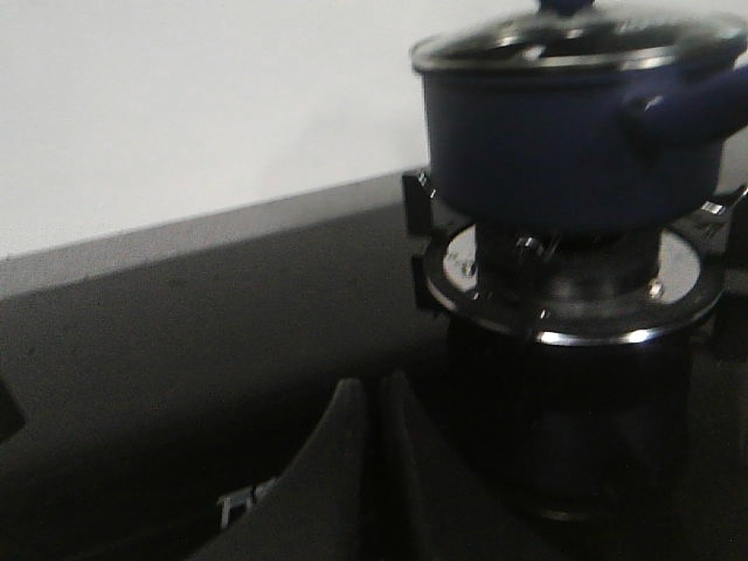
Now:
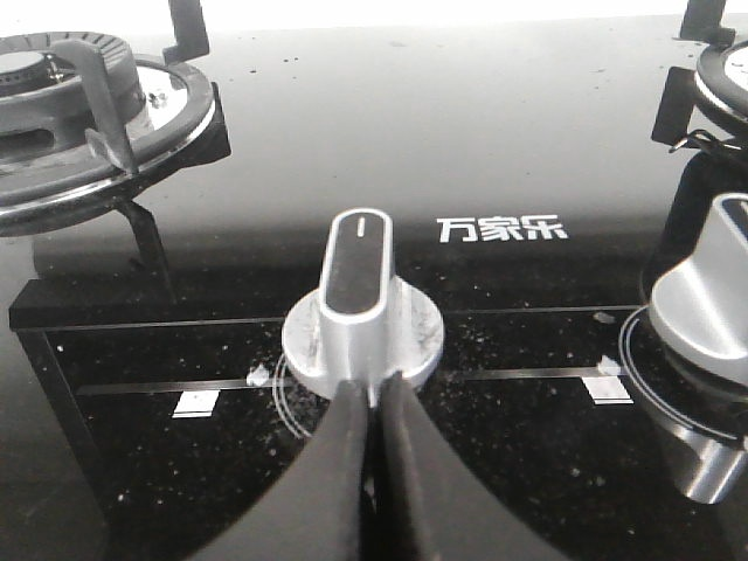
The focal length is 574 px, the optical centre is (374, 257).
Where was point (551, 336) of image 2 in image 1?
out of view
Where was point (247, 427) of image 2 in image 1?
out of view
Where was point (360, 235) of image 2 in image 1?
out of view
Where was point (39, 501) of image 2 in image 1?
out of view
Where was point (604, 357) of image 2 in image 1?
out of view
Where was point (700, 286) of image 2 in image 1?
out of view
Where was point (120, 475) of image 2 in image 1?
out of view
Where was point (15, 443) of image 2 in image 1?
out of view
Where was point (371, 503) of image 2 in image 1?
on the gripper
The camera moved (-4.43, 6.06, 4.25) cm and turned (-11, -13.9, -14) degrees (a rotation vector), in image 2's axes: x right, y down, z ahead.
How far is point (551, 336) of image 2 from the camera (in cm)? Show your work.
Same point in image 1: out of view, so can't triangulate
Estimated depth ≈ 17.6 cm
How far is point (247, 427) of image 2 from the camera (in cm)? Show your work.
Same point in image 1: out of view, so can't triangulate
Estimated depth ≈ 15.3 cm
